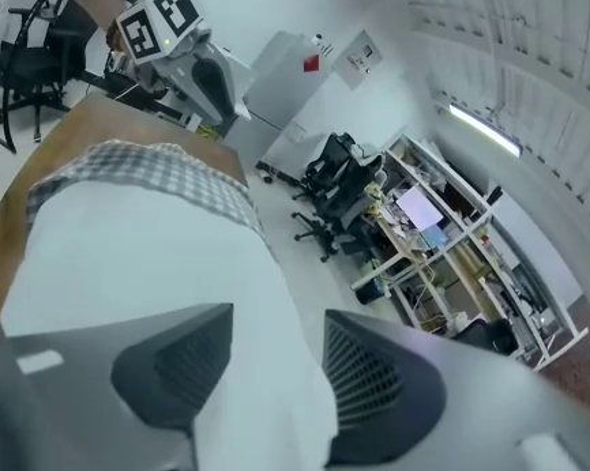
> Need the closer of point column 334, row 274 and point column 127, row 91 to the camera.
Point column 127, row 91 is in front.
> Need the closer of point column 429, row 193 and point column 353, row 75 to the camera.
Point column 353, row 75 is in front.
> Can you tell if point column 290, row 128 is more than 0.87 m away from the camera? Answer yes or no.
yes
